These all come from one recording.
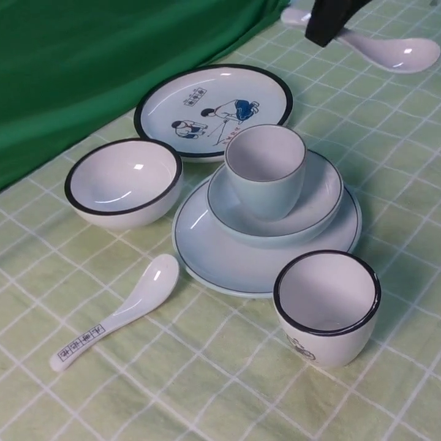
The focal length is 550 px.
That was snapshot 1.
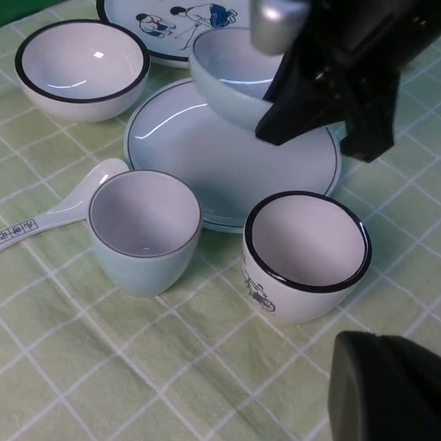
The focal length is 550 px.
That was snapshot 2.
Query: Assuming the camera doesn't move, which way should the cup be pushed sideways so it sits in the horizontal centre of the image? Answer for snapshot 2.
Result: Right
